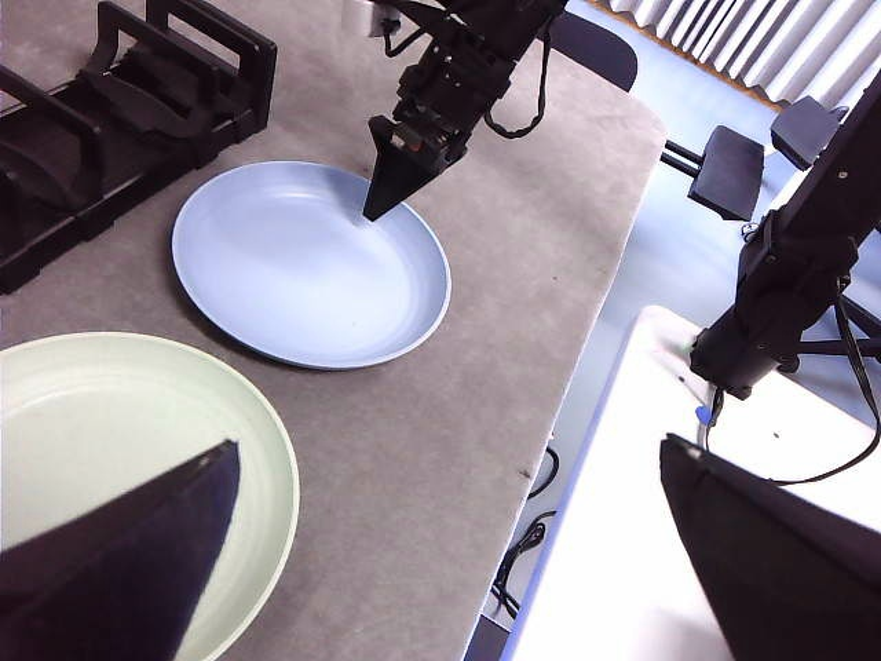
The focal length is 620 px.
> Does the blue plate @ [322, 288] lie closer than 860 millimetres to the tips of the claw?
Yes.
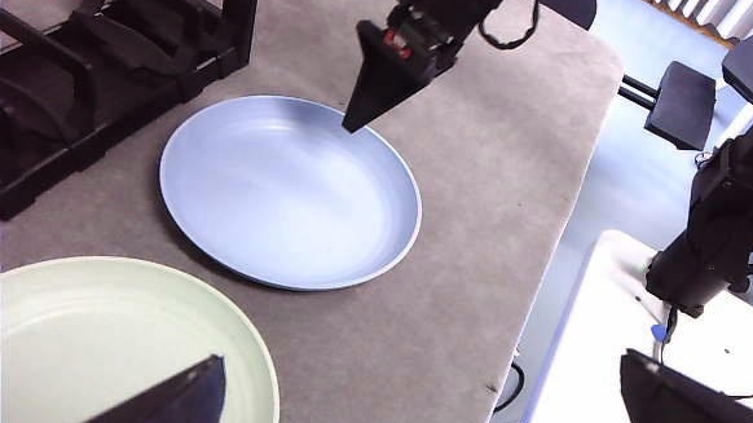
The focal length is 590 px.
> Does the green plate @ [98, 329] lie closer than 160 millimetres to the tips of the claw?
No.
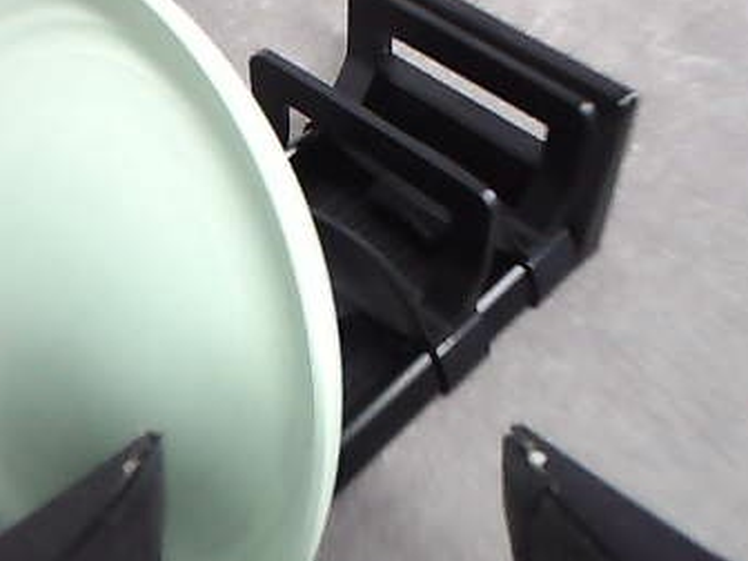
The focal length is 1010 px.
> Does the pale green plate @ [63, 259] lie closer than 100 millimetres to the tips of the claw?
No.
